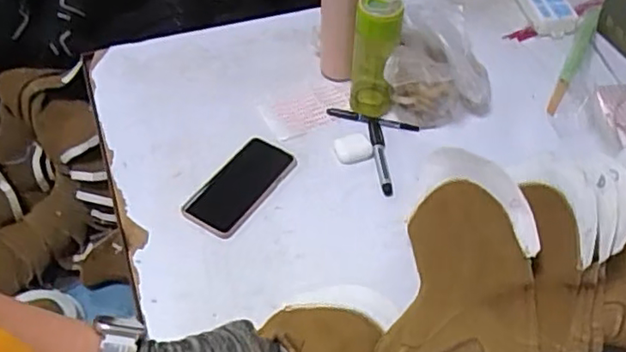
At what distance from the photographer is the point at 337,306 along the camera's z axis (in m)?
0.74

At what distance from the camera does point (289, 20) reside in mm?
1123

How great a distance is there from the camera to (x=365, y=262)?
783 millimetres

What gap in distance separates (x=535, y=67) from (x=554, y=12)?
0.13 metres

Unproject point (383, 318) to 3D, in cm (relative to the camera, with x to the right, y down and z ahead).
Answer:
(8.4, 16.9, 71.9)

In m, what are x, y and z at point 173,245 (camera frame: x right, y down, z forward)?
(-0.178, 0.089, 0.799)

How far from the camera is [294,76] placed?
3.394 ft

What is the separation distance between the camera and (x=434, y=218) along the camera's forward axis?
69.8 cm

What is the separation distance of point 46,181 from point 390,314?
4.374ft

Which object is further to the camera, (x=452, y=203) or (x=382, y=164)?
(x=382, y=164)

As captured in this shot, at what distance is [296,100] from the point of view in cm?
99.5

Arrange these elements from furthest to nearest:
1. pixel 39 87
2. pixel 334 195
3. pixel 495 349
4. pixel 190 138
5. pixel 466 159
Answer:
1. pixel 39 87
2. pixel 190 138
3. pixel 334 195
4. pixel 466 159
5. pixel 495 349

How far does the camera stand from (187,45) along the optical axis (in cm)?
108.9

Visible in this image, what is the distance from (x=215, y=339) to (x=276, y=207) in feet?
1.03

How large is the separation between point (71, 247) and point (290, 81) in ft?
3.22

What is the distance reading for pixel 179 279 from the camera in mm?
762

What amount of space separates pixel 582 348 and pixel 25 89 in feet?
5.12

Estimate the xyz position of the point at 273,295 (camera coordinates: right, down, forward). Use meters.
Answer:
(-0.047, 0.146, 0.750)

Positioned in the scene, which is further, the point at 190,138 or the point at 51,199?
the point at 51,199

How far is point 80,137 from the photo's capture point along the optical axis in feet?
5.38

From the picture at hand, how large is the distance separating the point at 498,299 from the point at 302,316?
0.24m

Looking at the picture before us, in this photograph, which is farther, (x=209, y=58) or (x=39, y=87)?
(x=39, y=87)

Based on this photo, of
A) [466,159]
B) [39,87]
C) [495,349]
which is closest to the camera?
[495,349]
